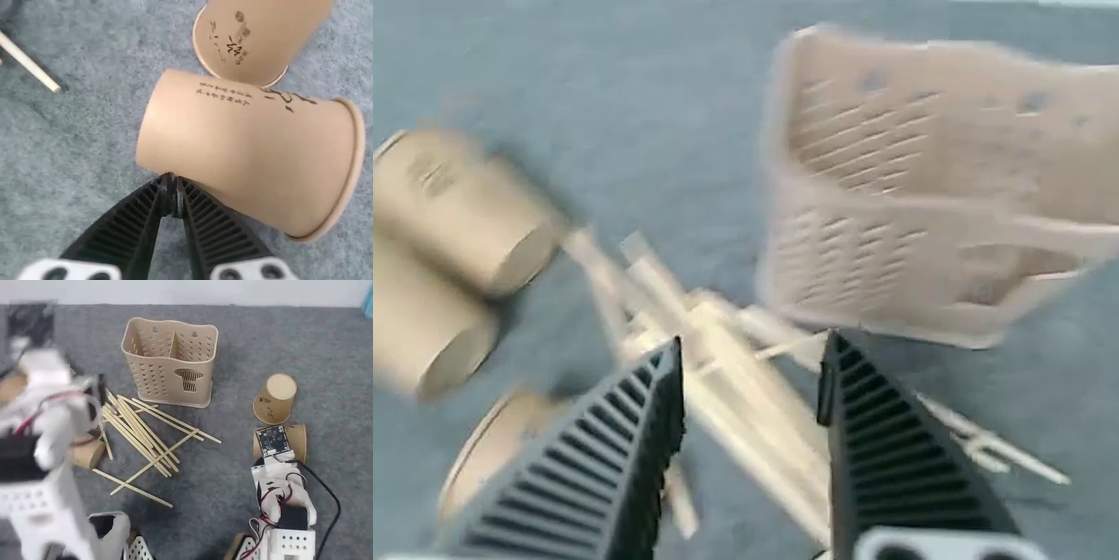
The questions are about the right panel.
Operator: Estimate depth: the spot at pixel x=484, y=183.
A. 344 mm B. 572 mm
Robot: A
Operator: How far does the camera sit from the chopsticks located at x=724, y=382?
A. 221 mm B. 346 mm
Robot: B
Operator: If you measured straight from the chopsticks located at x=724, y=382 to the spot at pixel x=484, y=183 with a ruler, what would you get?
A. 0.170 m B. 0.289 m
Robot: A
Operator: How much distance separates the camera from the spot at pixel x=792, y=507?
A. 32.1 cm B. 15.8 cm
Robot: A
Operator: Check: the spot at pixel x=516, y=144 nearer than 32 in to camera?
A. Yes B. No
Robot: A
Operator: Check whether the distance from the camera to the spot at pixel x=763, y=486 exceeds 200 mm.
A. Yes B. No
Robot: A
